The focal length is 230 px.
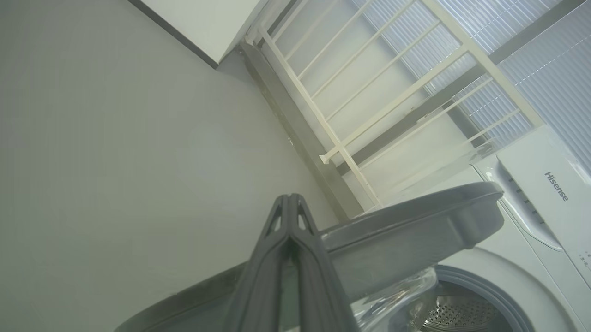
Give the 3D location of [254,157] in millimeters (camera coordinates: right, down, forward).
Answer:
(-190, -13, 1074)

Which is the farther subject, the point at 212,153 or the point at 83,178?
the point at 212,153

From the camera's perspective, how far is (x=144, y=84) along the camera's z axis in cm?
88.0

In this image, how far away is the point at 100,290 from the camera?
1.487ft

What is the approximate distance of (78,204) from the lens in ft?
1.686

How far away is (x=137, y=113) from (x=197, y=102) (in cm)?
29.7

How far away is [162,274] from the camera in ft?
1.809

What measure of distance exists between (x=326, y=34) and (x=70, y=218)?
1.403 metres

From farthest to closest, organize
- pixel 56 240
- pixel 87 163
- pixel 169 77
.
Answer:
pixel 169 77
pixel 87 163
pixel 56 240

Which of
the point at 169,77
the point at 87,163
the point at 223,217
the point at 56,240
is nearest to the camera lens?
the point at 56,240

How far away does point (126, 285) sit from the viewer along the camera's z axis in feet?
1.604

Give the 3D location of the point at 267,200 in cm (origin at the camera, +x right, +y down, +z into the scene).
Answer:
(-11.5, 17.0, 96.0)

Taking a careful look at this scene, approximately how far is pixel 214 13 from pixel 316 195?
1072mm

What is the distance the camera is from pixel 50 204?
0.476 metres

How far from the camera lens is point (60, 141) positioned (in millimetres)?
559

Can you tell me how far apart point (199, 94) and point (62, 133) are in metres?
0.589

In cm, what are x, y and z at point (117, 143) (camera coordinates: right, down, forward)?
(-53.7, -5.4, 66.6)

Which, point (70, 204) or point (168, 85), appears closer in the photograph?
point (70, 204)

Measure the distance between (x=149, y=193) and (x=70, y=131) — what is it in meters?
0.267

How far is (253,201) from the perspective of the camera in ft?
2.965

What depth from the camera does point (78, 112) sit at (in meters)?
0.634

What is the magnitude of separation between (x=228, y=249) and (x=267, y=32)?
136.3cm

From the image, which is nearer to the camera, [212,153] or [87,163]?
[87,163]
